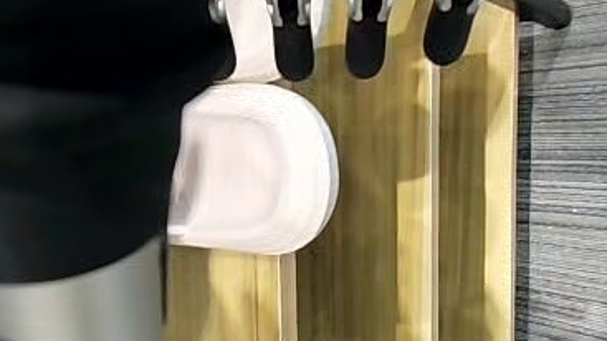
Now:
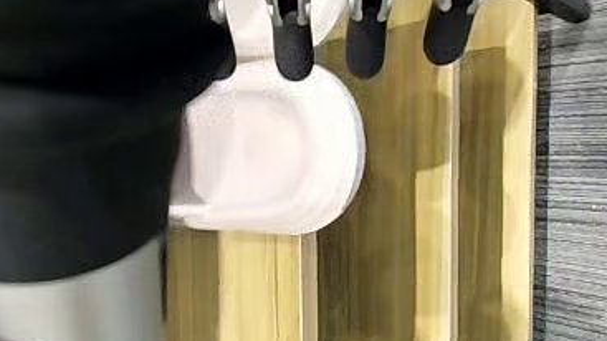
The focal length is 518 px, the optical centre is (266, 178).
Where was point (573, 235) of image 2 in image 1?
[554, 238]
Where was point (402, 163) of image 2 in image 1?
[383, 174]
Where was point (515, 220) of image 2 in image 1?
[496, 224]
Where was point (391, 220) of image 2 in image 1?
[373, 230]
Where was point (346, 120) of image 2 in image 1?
[319, 142]
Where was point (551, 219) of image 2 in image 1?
[533, 222]
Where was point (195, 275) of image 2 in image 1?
[180, 289]
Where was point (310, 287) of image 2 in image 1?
[290, 303]
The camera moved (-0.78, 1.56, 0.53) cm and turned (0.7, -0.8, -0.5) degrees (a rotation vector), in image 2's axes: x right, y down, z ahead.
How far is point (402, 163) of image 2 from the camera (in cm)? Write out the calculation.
Match in image 1: (383, 174)
Lens distortion: small
Corrected for the turn = (383, 174) rotated by (-0.7, 0.8, 0.5) degrees = (391, 181)
Disparity in y = 181 - 163 = 18 px
Pixels from centre = 181 - 178 = 3 px
Depth = (focal length × move down - pixels from centre × move ahead) / disparity = (518 × 1.56 - 3 × 0.53) / 18 = (808.08 - 1.59) / 18 = 806.49 / 18 = 44.8 cm
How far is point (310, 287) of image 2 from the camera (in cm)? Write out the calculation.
Match in image 1: (290, 303)
Lens distortion: small
Corrected for the turn = (290, 303) rotated by (-0.7, 0.8, 0.5) degrees = (296, 310)
Disparity in y = 310 - 287 = 23 px
Pixels from centre = 310 - 178 = 132 px
Depth = (focal length × move down - pixels from centre × move ahead) / disparity = (518 × 1.56 - 132 × 0.53) / 23 = (808.08 - 69.96) / 23 = 738.12 / 23 = 32.1 cm
